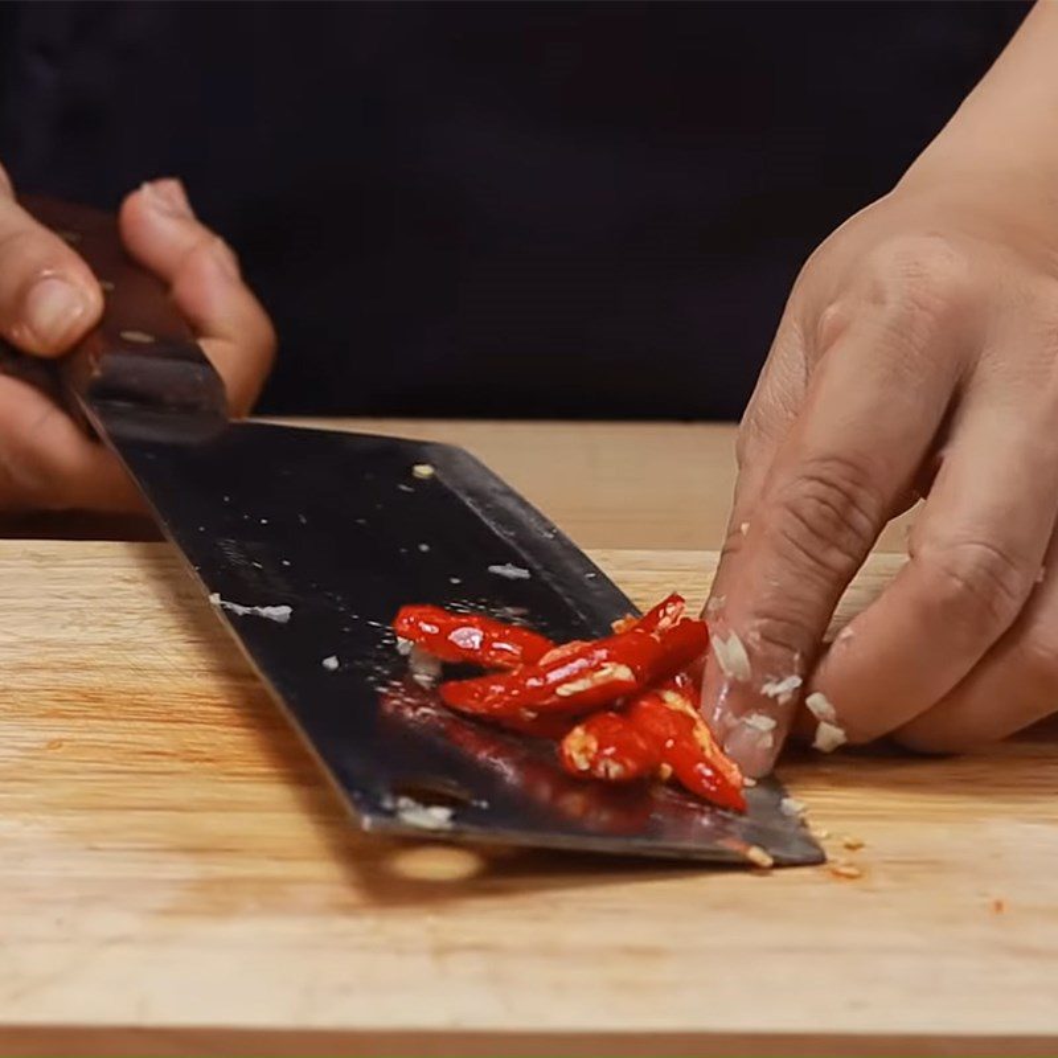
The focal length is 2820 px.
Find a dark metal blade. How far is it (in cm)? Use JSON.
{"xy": [347, 648], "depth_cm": 53.1}
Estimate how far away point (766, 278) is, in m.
0.791
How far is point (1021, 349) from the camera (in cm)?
52.8
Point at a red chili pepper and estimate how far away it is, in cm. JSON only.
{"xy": [583, 672], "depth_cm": 51.1}
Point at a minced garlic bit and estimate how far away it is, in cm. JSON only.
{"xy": [253, 610], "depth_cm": 53.7}
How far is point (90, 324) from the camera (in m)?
0.663
